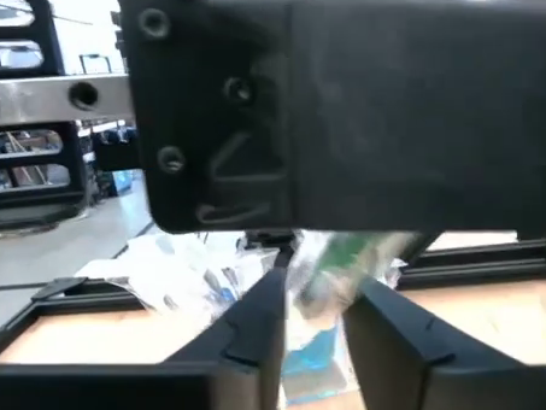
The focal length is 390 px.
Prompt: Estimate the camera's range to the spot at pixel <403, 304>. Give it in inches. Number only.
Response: 3.2

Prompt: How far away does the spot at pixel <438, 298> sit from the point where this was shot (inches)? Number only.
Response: 18.8

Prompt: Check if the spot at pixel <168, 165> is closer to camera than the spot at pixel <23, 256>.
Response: yep

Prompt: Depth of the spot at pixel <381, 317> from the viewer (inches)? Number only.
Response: 3.0

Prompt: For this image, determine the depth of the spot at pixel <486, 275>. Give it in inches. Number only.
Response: 19.4

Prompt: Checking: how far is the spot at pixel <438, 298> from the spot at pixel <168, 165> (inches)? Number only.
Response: 19.0

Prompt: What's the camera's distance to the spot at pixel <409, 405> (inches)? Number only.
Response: 2.5

